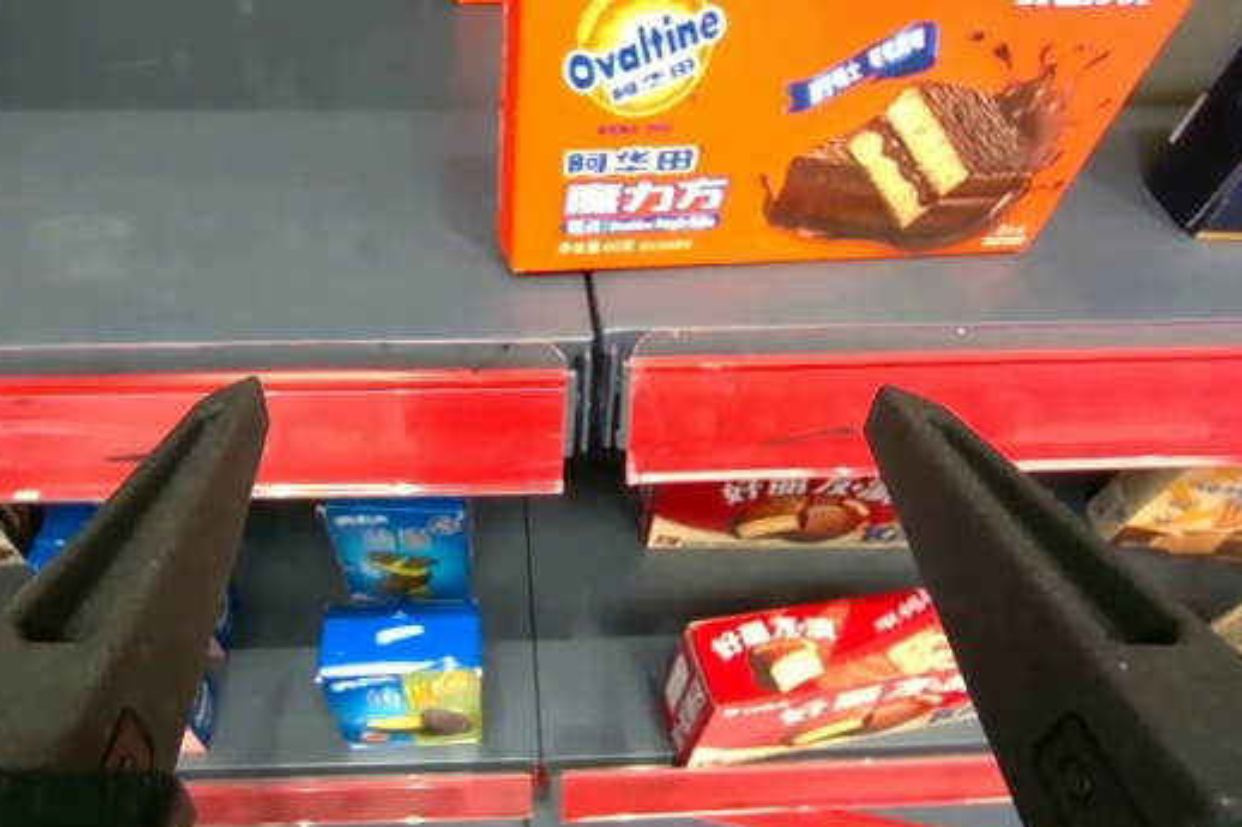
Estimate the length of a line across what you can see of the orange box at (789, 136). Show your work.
Actual size ≈ 17.5 cm
Edge pixels: (504, 136), (1101, 136)
Size in the image = 1101 - 504 = 597 px
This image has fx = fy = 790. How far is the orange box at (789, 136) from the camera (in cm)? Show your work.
Depth = focal length × actual size / size in the image = 790 × 17.5 / 597 = 23.2 cm
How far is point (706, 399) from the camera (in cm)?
23.7
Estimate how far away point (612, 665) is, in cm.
58.5
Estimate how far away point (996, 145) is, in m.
0.226
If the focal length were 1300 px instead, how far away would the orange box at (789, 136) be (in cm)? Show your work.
Depth = focal length × actual size / size in the image = 1300 × 17.5 / 597 = 38.1 cm
